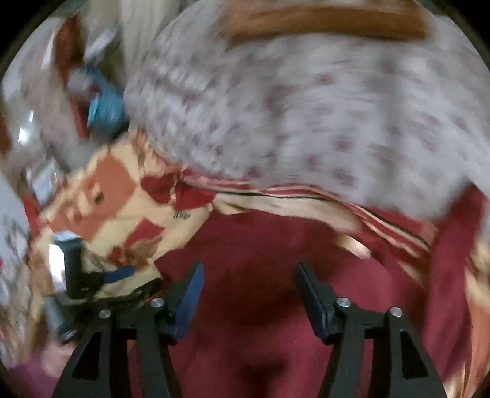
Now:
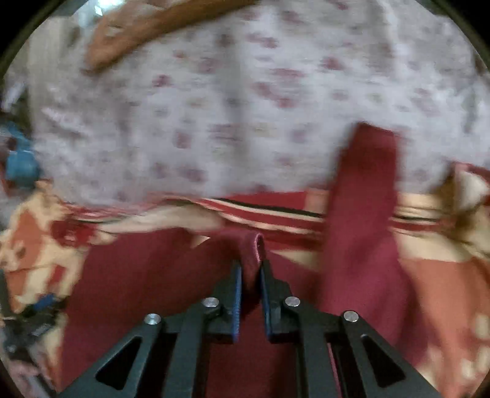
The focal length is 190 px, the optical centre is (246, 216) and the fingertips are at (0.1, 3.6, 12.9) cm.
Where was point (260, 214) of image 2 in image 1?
[392, 230]
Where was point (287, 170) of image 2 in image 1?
[417, 201]
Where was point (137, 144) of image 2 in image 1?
[289, 131]
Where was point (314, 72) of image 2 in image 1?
[450, 127]
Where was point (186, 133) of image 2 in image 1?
[346, 139]
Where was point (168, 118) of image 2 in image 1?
[329, 119]
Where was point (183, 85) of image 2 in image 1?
[347, 93]
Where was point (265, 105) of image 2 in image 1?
[414, 142]
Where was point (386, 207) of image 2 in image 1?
[466, 250]
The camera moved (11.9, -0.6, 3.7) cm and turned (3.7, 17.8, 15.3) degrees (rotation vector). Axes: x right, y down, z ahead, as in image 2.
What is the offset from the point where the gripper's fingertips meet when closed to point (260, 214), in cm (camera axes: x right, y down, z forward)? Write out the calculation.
Same point in image 1: (392, 230)
Lens distortion: too large to triangulate
Depth ≈ 23.7 cm
Right of the camera = (x - centre x) * depth / focal length = (260 - 246) * 23.7 / 190 = 1.7 cm
Down from the camera = (y - centre y) * depth / focal length = (214 - 216) * 23.7 / 190 = -0.2 cm
From the fingertips = (right, down, depth) - fingertips = (1.7, -0.2, 23.7) - (0.1, 3.6, 12.9) = (1.6, -3.8, 10.8) cm
Between the fingers? no
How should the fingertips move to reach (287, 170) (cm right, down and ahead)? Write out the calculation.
Same point in image 1: (417, 201)
Lens distortion: too large to triangulate
Depth ≈ 22.8 cm
Right of the camera ≈ 5.0 cm
Down from the camera ≈ -5.7 cm
From the fingertips = (right, down, depth) - fingertips = (5.0, -5.7, 22.8) - (0.1, 3.6, 12.9) = (4.9, -9.3, 9.9) cm
Between the fingers? no
